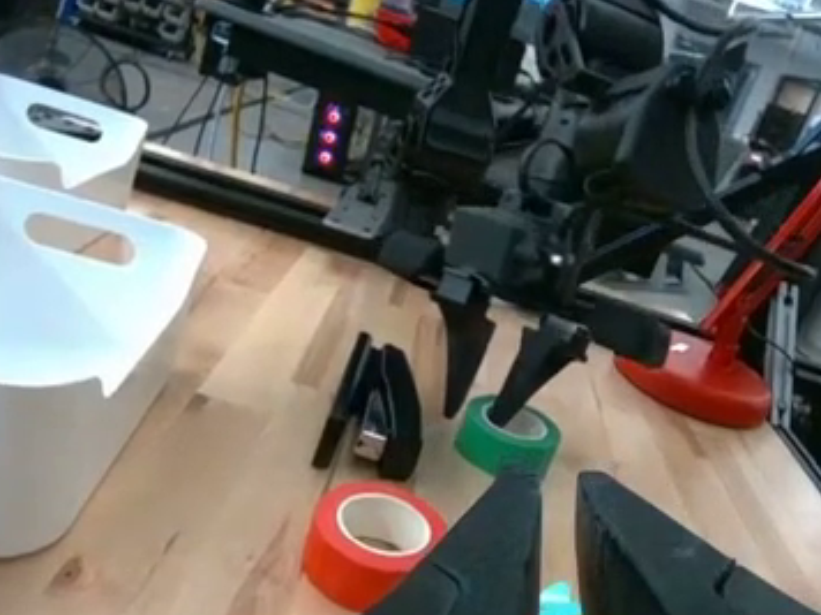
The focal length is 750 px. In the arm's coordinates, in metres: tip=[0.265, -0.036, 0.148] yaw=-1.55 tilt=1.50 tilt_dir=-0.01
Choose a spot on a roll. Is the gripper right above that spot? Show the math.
Roll: pixel (510, 438)
Where the gripper would land: below the picture
Gap right in the picture ≈ 0.050 m
Gap up in the picture ≈ 0.288 m
Picture right, in the arm's axes = (cos(yaw), sin(yaw)) = (cos(-1.55), sin(-1.55)) = (0.021, -1.000)
Picture up, in the arm's axes = (-sin(yaw), cos(yaw)) = (1.000, 0.021)
Move = gap right × picture right + gap up × picture up = 0.050 × (0.021, -1.000) + 0.288 × (1.000, 0.021) = (0.289, -0.044) m
Goal = tip + move = (0.265, -0.036) + (0.289, -0.044) = (0.554, -0.080) m
Length of the move = √(0.289² + (-0.044)²) = 0.292 m
Lined up (within 0.02 m)? 0.292 ≥ 0.02, so no
